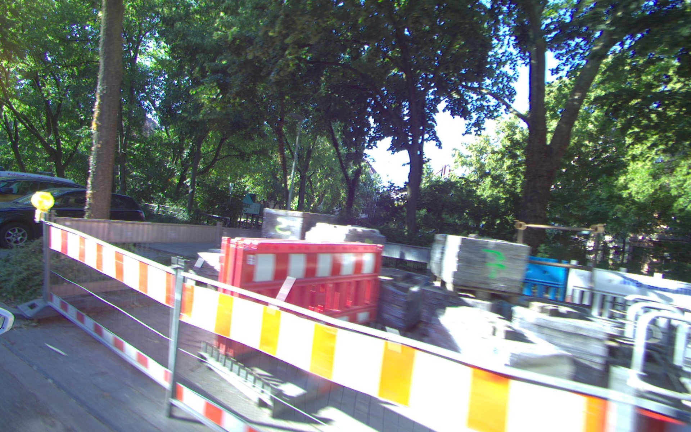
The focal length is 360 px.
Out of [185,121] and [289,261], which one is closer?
[289,261]

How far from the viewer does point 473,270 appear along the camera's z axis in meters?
4.20

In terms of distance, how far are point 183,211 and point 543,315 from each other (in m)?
18.9

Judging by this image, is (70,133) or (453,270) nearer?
(453,270)

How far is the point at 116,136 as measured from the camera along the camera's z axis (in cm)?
545

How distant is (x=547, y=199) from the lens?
36.0 feet

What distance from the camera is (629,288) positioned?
533 cm

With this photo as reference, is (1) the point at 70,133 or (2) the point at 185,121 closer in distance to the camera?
(2) the point at 185,121

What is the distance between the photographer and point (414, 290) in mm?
5050

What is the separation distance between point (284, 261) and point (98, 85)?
164 inches

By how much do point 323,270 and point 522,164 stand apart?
11.6 m

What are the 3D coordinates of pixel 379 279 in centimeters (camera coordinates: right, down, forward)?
(42, 69, 469)

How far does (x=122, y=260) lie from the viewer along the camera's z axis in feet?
18.0

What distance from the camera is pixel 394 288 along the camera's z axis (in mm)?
5267

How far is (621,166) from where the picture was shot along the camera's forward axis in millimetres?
11856

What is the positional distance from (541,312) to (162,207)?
21.4m

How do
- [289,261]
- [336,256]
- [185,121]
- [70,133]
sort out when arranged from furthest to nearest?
[70,133] > [185,121] > [336,256] > [289,261]

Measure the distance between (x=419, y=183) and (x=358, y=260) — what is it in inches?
332

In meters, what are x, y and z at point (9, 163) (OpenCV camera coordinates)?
(-28.86, -5.10, 30.35)

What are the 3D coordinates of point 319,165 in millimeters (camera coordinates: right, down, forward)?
(-2604, -5322, 32794)

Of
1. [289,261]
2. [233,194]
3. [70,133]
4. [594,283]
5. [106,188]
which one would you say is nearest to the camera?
[289,261]

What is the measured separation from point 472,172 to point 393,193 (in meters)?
37.4

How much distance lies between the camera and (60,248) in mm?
3724
